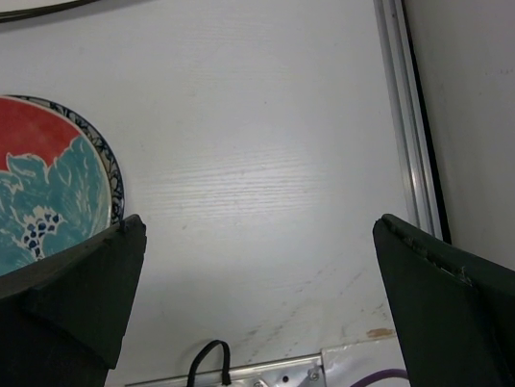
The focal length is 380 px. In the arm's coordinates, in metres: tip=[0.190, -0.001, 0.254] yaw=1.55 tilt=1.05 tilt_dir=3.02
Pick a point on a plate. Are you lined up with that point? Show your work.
Plate: pixel (37, 188)
Going straight down, the gripper lands at: (219, 233)
Error right in the picture ~ -0.166 m
Error up in the picture ~ 0.039 m
Picture right, in the arm's axes = (cos(yaw), sin(yaw)) = (cos(1.55), sin(1.55)) = (0.021, 1.000)
Picture up, in the arm's axes = (-sin(yaw), cos(yaw)) = (-1.000, 0.021)
Move = error right * picture right + error up * picture up = -0.166 * (0.021, 1.000) + 0.039 * (-1.000, 0.021) = (-0.042, -0.165) m
Goal = tip + move = (0.190, -0.001) + (-0.042, -0.165) = (0.148, -0.166) m
Length of the move = sqrt((-0.042)**2 + (-0.165)**2) = 0.170 m
Lined up (within 0.02 m)? 0.170 >= 0.02, so no
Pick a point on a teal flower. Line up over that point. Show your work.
Teal flower: pixel (33, 210)
Going straight down, the gripper lands at: (219, 233)
Error right in the picture ~ -0.167 m
Error up in the picture ~ 0.020 m
Picture right, in the arm's axes = (cos(yaw), sin(yaw)) = (cos(1.55), sin(1.55)) = (0.021, 1.000)
Picture up, in the arm's axes = (-sin(yaw), cos(yaw)) = (-1.000, 0.021)
Move = error right * picture right + error up * picture up = -0.167 * (0.021, 1.000) + 0.020 * (-1.000, 0.021) = (-0.024, -0.167) m
Goal = tip + move = (0.190, -0.001) + (-0.024, -0.167) = (0.166, -0.168) m
Length of the move = sqrt((-0.024)**2 + (-0.167)**2) = 0.169 m
Already lined up (within 0.02 m)? 0.169 >= 0.02, so no
